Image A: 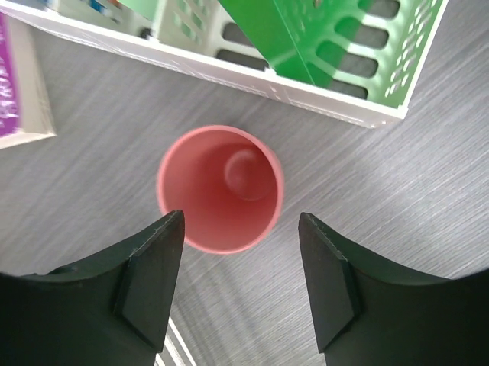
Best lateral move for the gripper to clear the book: right.
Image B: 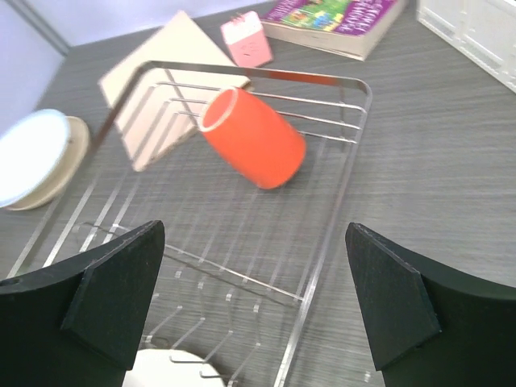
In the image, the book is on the right.
